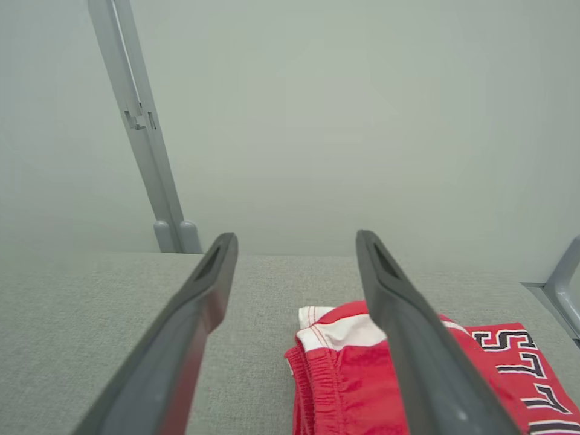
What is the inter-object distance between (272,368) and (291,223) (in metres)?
0.450

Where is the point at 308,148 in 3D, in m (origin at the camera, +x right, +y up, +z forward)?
(0.038, 0.141, 0.608)

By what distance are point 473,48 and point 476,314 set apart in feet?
1.450

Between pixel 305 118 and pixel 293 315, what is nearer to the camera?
pixel 293 315

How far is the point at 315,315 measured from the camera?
293mm

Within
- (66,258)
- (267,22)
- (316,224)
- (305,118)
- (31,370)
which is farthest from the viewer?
(316,224)

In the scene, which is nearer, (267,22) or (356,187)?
(267,22)

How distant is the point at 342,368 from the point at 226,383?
115 mm

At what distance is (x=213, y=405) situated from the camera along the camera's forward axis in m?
0.250

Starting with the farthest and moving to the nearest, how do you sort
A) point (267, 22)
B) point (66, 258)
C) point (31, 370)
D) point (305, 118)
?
1. point (305, 118)
2. point (267, 22)
3. point (66, 258)
4. point (31, 370)

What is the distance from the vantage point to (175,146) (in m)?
0.622

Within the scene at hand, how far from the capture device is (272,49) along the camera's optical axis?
0.516 m

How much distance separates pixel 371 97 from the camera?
55.1 centimetres

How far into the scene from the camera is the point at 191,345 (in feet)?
0.226

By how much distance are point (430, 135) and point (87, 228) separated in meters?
0.833

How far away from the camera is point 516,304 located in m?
0.354

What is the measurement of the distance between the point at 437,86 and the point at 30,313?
69.5cm

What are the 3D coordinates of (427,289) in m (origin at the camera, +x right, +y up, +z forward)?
(0.172, -0.090, 0.375)

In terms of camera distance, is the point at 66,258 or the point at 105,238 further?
the point at 105,238

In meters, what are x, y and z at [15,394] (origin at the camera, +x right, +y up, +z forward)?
(-0.246, -0.159, 0.251)

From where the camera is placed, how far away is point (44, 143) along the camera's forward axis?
2.071 feet

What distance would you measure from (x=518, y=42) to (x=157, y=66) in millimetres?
631

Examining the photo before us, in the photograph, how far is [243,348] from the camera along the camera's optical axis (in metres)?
0.297
